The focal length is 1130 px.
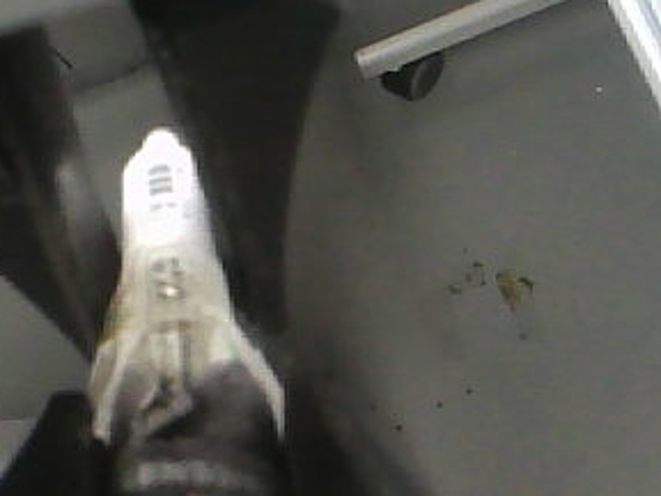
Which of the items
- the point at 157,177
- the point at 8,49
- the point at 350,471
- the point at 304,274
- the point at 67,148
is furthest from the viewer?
the point at 304,274

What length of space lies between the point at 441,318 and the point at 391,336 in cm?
5.4

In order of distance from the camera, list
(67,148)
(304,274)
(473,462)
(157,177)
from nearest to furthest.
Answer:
(67,148), (157,177), (473,462), (304,274)

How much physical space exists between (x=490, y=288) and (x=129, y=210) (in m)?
1.001

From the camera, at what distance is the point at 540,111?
121.8 centimetres

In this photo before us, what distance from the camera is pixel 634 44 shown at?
436mm

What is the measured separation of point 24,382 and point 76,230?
1.169 m

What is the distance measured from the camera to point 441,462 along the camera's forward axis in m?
1.104

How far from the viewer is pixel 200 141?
14.6 cm

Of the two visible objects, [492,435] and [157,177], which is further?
[492,435]

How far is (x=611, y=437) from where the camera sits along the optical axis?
106.1cm

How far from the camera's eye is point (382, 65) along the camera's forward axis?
1210mm

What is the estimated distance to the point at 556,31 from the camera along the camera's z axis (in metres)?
1.241

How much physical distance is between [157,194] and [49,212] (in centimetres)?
3.1

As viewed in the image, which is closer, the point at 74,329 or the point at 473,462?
the point at 74,329

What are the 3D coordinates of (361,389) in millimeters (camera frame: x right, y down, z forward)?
(29, 140, 1157)

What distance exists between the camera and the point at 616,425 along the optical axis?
3.490 feet

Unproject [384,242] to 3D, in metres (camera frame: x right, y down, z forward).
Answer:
(0.056, -0.007, 1.215)

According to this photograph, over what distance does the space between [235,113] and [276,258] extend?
0.108ft

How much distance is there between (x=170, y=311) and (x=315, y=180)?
1120 mm

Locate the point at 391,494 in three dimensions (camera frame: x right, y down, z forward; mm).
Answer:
(5, 20, 96)

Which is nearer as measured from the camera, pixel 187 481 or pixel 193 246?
pixel 187 481

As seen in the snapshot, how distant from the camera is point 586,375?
1092 mm
